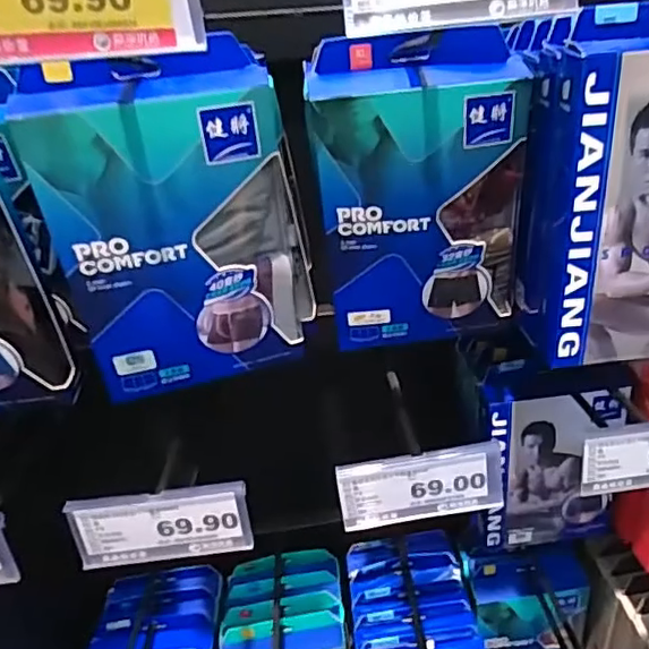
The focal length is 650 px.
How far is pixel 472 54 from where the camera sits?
0.404m

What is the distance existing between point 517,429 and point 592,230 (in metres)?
0.249

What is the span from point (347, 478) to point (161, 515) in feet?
0.363

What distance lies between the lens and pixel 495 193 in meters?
0.425

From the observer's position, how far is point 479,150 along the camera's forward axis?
399mm

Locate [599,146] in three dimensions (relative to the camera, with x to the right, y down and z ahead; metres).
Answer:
(0.151, -0.097, 0.350)

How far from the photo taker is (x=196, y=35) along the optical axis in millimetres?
283

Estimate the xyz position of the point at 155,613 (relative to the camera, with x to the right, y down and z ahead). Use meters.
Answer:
(-0.184, 0.318, 0.722)

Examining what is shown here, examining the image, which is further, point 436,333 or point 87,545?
point 436,333

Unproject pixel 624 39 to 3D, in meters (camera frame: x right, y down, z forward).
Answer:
(0.162, -0.154, 0.346)

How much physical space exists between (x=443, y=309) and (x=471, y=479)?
0.133 meters

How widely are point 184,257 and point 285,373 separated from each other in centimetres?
33.5

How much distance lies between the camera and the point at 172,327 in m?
0.430

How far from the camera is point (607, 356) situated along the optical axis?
41.7cm

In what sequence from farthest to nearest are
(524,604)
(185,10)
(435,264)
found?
(524,604), (435,264), (185,10)

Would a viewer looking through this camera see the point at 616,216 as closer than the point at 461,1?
No

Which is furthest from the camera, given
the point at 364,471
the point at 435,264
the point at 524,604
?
the point at 524,604

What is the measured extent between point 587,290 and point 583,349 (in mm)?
42

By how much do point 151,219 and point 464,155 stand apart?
19.0 centimetres

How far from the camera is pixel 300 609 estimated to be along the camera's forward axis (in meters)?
0.700

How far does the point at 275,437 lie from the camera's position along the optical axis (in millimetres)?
744

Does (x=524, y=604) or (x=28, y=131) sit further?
(x=524, y=604)

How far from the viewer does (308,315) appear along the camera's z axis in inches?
20.11
